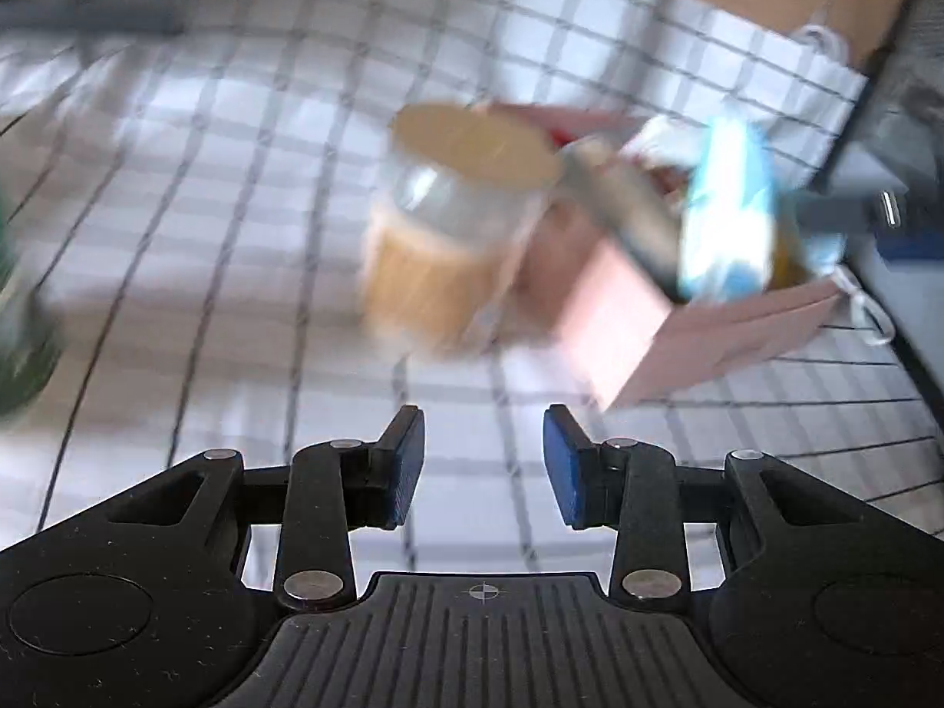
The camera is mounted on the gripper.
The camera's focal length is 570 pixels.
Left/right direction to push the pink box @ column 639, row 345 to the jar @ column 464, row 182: left.
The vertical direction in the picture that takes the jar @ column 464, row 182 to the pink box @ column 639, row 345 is down.
